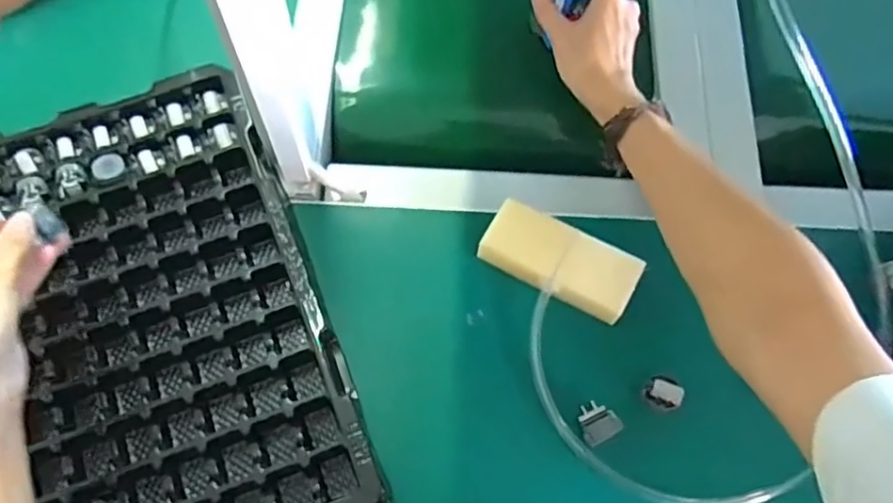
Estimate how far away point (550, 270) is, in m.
0.47
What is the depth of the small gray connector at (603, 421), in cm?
45.6
